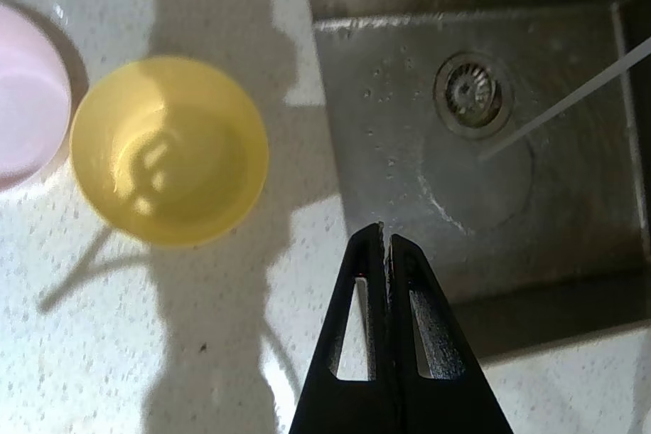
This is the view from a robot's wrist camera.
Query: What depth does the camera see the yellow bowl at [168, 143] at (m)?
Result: 0.332 m.
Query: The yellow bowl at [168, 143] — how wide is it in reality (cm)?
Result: 12.0 cm.
